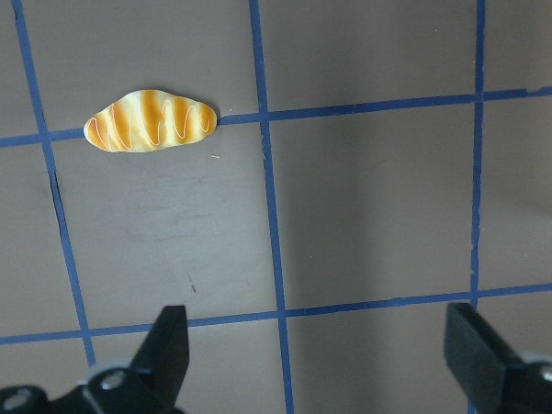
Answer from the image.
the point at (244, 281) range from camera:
516 millimeters
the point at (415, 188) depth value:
493 millimeters
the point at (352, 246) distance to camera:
508 millimeters
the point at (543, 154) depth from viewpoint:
485 millimeters
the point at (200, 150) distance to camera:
477 millimeters
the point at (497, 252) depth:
513 millimeters
